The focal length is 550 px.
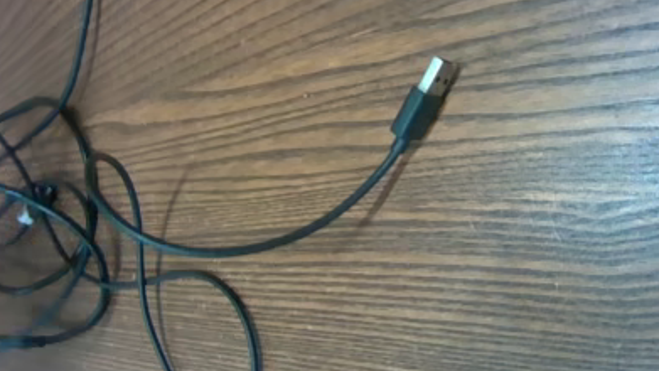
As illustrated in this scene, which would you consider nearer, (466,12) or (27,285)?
(466,12)

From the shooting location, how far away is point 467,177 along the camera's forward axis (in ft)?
0.621

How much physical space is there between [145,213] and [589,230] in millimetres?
235

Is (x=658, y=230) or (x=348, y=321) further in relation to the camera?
(x=348, y=321)

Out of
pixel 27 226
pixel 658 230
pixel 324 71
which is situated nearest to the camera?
pixel 658 230

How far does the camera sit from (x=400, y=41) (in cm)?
20.8

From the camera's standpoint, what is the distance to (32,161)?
1.293 ft

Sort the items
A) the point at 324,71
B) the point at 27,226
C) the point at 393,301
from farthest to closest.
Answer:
the point at 27,226 > the point at 324,71 > the point at 393,301

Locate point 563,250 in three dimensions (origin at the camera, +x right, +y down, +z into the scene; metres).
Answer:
(0.076, 0.021, 0.167)

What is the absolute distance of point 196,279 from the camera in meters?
0.287

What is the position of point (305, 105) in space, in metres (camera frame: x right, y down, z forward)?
(-0.009, -0.034, 0.238)

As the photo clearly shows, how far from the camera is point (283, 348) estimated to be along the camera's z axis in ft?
0.814

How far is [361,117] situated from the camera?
220 millimetres

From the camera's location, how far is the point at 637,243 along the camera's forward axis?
0.153 m

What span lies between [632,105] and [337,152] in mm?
114

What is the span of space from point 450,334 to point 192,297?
5.83 inches

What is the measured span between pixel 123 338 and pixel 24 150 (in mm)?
158

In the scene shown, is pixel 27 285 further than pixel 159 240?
Yes

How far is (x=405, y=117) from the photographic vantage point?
195mm

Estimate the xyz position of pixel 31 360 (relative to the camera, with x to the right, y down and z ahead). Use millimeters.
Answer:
(-207, 123, 405)

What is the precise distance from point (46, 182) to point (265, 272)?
0.204m

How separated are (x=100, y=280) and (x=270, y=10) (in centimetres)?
19.4

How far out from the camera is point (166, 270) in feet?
0.995
